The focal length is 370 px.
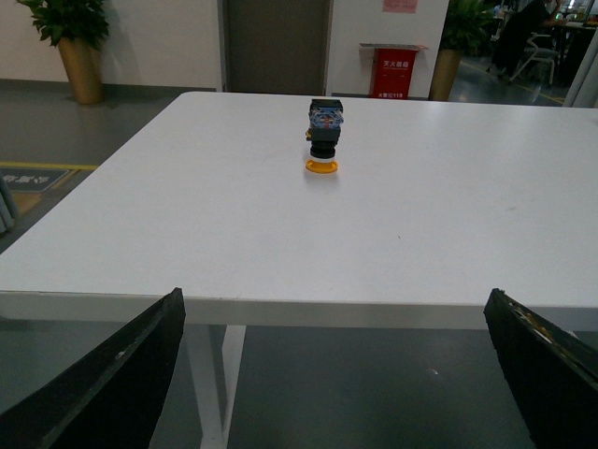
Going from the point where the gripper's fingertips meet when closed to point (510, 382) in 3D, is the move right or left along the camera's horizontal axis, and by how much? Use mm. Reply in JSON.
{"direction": "right", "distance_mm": 42}

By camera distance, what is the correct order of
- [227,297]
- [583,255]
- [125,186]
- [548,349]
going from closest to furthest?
1. [548,349]
2. [227,297]
3. [583,255]
4. [125,186]

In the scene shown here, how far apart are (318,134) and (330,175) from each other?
0.049 metres

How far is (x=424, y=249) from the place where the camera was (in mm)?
320

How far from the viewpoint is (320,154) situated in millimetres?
441

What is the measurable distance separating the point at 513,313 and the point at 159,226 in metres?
0.305

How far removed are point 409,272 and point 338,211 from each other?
105 millimetres

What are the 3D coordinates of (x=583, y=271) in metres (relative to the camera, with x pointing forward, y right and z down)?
(0.301, 0.232, 0.034)

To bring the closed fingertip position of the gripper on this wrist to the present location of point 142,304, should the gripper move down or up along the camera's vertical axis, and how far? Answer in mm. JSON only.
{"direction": "down", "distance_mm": 31}

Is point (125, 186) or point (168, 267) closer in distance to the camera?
point (168, 267)

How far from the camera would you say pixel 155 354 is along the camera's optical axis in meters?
0.084

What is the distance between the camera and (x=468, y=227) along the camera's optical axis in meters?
0.353

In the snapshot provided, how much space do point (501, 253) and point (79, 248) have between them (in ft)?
1.160

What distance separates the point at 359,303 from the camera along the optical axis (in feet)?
0.853

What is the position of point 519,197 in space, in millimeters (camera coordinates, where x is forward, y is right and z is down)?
(413, 247, -36)

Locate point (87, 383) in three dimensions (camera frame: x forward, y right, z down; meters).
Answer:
(0.067, -0.038, 0.028)

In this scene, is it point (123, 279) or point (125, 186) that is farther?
point (125, 186)

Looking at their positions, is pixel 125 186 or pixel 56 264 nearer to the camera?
pixel 56 264

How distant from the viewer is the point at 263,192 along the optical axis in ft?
1.310

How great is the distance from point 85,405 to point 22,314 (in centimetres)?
26.2

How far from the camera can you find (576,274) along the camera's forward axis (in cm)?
29.8

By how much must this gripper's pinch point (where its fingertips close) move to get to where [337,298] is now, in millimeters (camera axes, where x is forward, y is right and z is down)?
(160, 18, 27)

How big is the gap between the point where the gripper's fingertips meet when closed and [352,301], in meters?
0.164

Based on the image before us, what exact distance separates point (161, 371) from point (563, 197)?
1.549 ft

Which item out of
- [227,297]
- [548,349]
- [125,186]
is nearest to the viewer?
[548,349]

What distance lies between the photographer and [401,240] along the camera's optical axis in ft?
1.078

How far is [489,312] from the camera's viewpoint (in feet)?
0.326
